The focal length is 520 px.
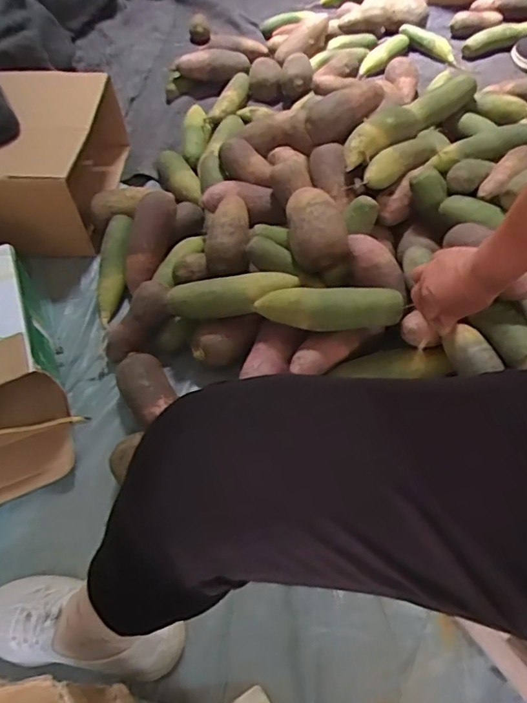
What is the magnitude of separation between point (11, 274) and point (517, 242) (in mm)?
685

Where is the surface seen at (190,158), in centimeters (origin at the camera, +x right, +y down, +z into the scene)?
(-15.7, -41.8, 111.7)

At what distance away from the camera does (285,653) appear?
56.5cm

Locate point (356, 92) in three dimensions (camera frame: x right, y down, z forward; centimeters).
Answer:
(16.8, -46.5, 92.5)

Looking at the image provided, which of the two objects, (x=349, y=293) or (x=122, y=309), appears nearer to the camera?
(x=349, y=293)

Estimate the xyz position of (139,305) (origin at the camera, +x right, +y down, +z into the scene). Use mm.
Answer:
(-189, -70, 783)

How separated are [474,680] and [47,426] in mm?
629

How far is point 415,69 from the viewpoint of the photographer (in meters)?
1.269

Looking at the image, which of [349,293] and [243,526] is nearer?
[243,526]

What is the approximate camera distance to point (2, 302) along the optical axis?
28.74 inches

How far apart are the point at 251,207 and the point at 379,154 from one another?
234 mm

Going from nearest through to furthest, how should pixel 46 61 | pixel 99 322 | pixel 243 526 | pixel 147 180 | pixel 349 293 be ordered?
pixel 243 526 → pixel 349 293 → pixel 99 322 → pixel 147 180 → pixel 46 61

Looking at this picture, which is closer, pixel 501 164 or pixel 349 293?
pixel 349 293

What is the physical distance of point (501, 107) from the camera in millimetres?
1033

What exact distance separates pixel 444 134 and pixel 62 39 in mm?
1027

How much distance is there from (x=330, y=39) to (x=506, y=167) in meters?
0.806

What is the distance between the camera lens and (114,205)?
0.971m

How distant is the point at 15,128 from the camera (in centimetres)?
96.7

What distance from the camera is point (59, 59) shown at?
53.86 inches

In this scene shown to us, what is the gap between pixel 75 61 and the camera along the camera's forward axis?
4.563ft

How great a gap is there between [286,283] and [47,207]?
46.2cm

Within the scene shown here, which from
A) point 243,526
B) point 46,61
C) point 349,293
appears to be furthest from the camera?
point 46,61

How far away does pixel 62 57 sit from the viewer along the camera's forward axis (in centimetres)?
138.8
